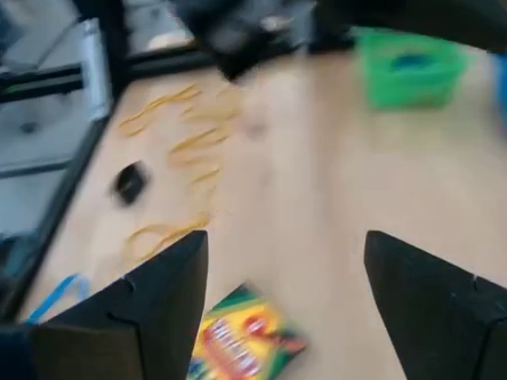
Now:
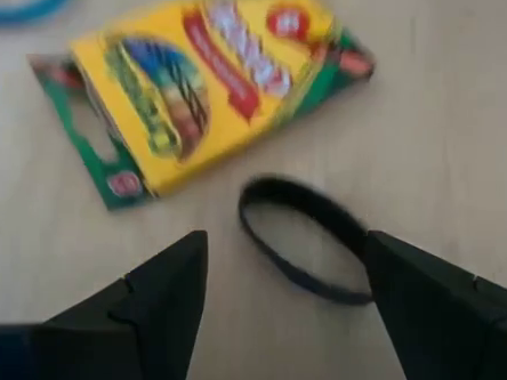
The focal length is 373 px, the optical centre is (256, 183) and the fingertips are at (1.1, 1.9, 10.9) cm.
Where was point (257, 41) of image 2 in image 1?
[239, 342]
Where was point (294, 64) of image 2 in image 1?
[261, 352]
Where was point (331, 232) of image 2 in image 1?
out of view
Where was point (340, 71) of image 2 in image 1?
[286, 351]
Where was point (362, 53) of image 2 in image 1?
[299, 336]
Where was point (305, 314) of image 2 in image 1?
out of view
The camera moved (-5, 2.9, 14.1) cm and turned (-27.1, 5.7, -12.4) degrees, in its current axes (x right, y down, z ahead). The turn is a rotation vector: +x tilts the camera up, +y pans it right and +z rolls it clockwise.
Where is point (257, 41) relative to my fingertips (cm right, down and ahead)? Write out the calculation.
Same point in image 1: (239, 342)
Lens distortion: small
With the camera's turn undone = (239, 342) rotated by (27.1, -5.7, 12.4) degrees = (191, 148)
Disparity in y = 148 - 41 = 107 px
Pixels from centre = 148 - 183 = -35 px
Depth = (focal length · move down - pixels from centre · move ahead) / disparity = (373 · 2.9 - (-35) · 14.1) / 107 = (1081.7 - (-493.5)) / 107 = 1575.2 / 107 = 14.7 cm
Right of the camera = (x - centre x) · depth / focal length = (257 - 256) · 14.7 / 373 = 0.0 cm
Down from the camera = (y - centre y) · depth / focal length = (41 - 183) · 14.7 / 373 = -5.6 cm
From the fingertips = (right, down, depth) - fingertips = (0.0, -5.6, 14.7) - (1.1, 1.9, 10.9) = (-1.1, -7.5, 3.8) cm
Would the fingertips close on that exact spot? no
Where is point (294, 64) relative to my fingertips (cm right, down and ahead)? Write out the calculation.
Same point in image 1: (261, 352)
Lens distortion: small
With the camera's turn undone = (261, 352) rotated by (27.1, -5.7, 12.4) degrees = (209, 160)
Disparity in y = 160 - 64 = 96 px
Pixels from centre = 160 - 183 = -23 px
Depth = (focal length · move down - pixels from centre · move ahead) / disparity = (373 · 2.9 - (-23) · 14.1) / 96 = (1081.7 - (-324.3)) / 96 = 1406 / 96 = 14.6 cm
Right of the camera = (x - centre x) · depth / focal length = (294 - 256) · 14.6 / 373 = 1.5 cm
Down from the camera = (y - centre y) · depth / focal length = (64 - 183) · 14.6 / 373 = -4.7 cm
From the fingertips = (right, down, depth) - fingertips = (1.5, -4.7, 14.6) - (1.1, 1.9, 10.9) = (0.4, -6.6, 3.7) cm
Would the fingertips close on that exact spot? no
